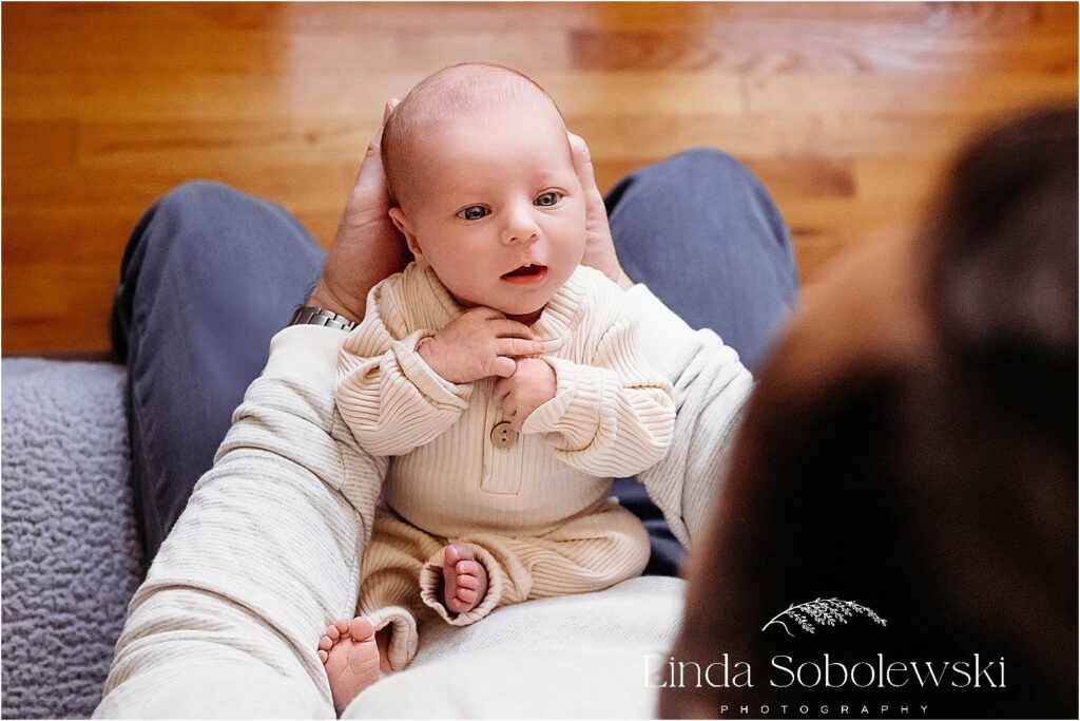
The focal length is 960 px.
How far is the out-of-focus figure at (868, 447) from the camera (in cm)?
25.9
